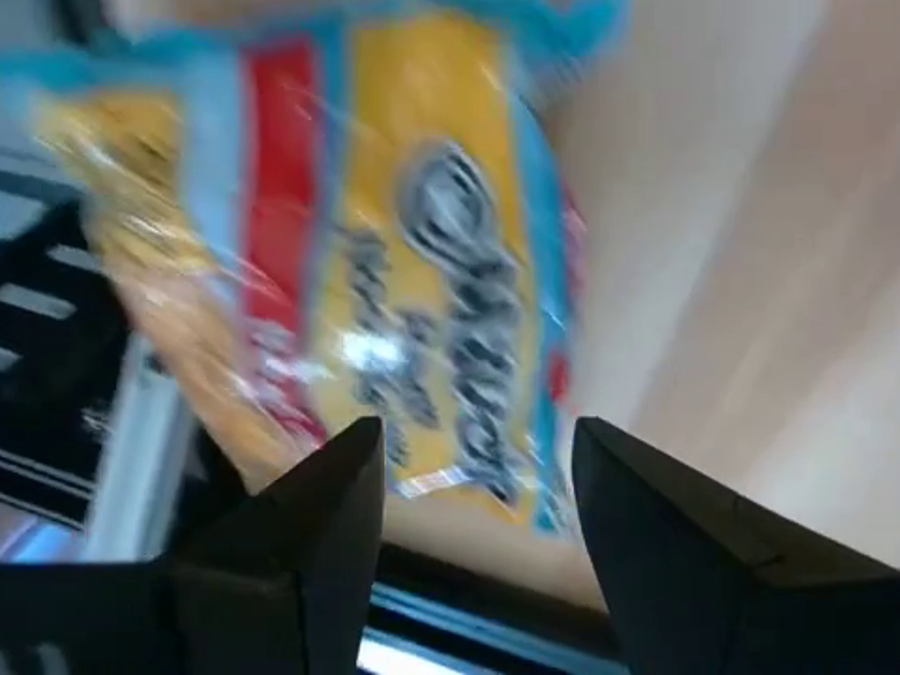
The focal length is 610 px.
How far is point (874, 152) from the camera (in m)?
0.110
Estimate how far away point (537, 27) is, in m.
0.087
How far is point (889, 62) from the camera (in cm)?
10.0
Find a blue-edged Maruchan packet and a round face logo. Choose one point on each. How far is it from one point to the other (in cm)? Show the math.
Blue-edged Maruchan packet: pixel (338, 225), depth ≈ 11.0 cm
Round face logo: pixel (447, 209), depth ≈ 10.2 cm
Offset across the image ≈ 1.9 cm
Depth offset = 11.0 − 10.2 = 0.8 cm
Total distance = √(offset across the image² + depth offset²) = √(1.9² + 0.8²) = 2.1 cm
